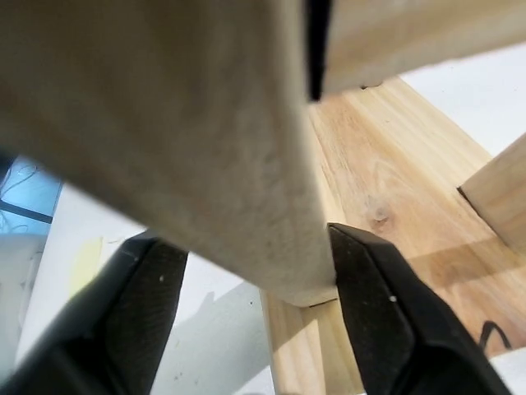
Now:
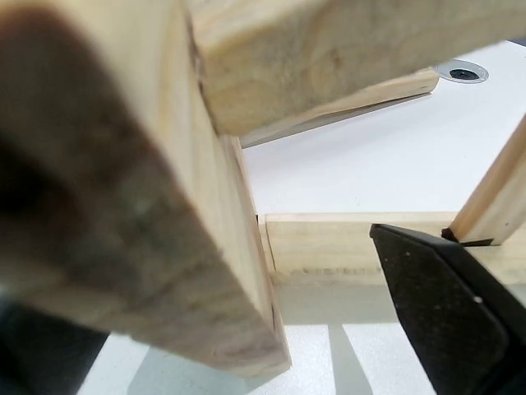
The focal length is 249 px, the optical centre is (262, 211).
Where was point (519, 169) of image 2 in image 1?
out of view
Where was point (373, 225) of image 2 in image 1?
on the gripper
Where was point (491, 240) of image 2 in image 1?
out of view
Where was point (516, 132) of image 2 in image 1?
out of view
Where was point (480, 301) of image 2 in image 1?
on the gripper
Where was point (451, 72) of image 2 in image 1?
out of view
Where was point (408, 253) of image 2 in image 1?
on the gripper
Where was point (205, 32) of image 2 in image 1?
out of view
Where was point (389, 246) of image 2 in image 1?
on the gripper
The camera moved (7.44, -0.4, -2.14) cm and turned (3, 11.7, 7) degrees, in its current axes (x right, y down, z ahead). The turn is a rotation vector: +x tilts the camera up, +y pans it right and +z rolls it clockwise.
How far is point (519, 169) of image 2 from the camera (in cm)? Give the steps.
In image 1: out of view, so can't triangulate
Depth ≈ 10.0 cm
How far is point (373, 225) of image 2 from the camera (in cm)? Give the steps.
In image 1: it moves with the camera, so can't triangulate
Depth ≈ 10.3 cm
